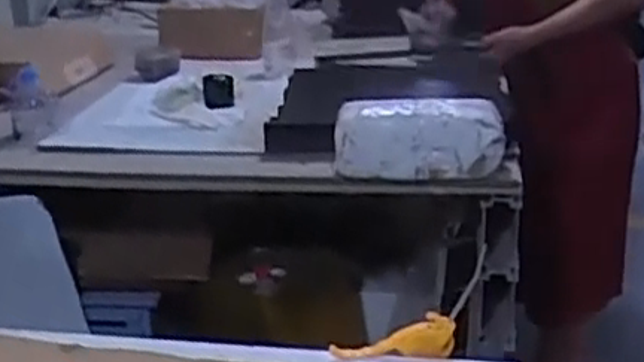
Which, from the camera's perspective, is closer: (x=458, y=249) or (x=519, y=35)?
(x=458, y=249)

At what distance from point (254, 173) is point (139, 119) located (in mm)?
362

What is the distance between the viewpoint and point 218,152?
5.586 feet

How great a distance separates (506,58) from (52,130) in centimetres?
107.5

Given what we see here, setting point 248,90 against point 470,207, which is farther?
point 248,90

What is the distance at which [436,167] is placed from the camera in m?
1.501

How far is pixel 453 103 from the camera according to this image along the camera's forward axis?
1.544 meters

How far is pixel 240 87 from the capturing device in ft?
6.743

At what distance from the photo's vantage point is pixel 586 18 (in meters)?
2.010

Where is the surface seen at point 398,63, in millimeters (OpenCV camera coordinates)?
(183, -282, 2302)

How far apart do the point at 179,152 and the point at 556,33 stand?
2.835ft

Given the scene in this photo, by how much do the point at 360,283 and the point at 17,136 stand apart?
31.24 inches

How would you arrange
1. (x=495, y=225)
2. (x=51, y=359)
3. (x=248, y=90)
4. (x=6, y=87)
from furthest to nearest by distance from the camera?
(x=248, y=90) → (x=6, y=87) → (x=495, y=225) → (x=51, y=359)

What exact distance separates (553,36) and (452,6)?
0.391 meters

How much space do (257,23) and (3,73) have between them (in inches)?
26.52

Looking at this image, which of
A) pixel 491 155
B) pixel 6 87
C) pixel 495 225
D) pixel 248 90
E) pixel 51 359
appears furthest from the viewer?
pixel 248 90

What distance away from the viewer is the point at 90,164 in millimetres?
1692

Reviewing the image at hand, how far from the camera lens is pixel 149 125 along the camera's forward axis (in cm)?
183.6

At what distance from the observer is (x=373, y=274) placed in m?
2.057

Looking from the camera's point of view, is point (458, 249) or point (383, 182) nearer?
point (383, 182)

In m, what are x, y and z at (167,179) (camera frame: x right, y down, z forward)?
(-0.270, -0.003, 1.666)

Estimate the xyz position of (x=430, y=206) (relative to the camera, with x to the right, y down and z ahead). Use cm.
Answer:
(18.2, 4.3, 163.2)

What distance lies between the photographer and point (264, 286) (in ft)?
5.864
